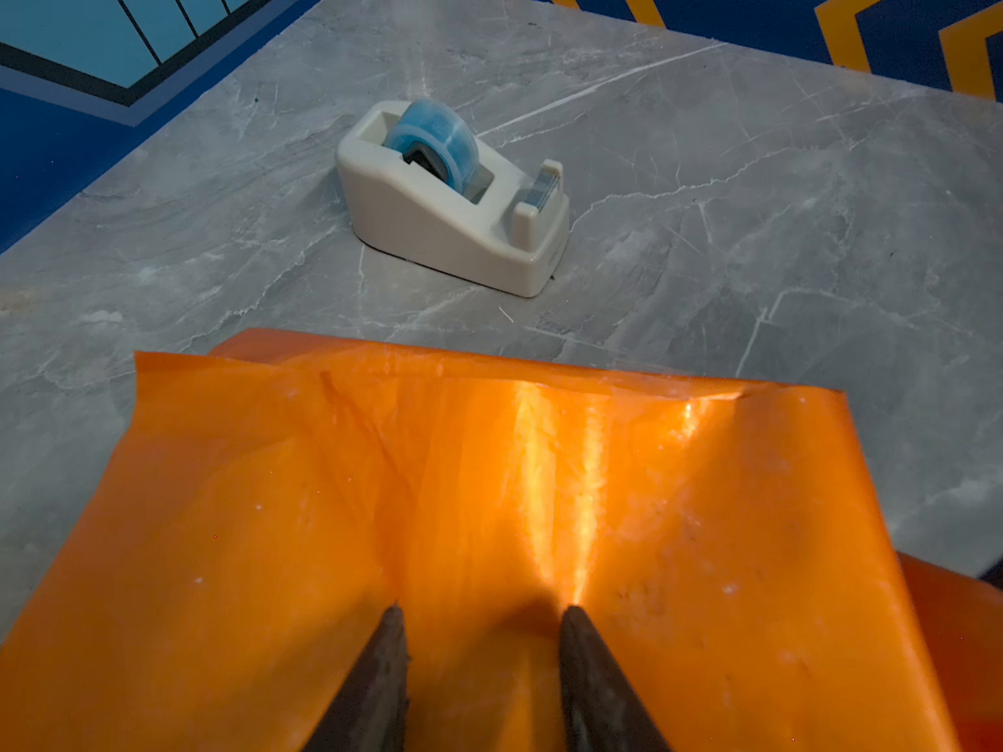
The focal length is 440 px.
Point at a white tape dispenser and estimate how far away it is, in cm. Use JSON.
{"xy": [445, 205], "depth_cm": 21.0}
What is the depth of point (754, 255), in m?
0.234
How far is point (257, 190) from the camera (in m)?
0.278
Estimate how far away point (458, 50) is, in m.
0.338
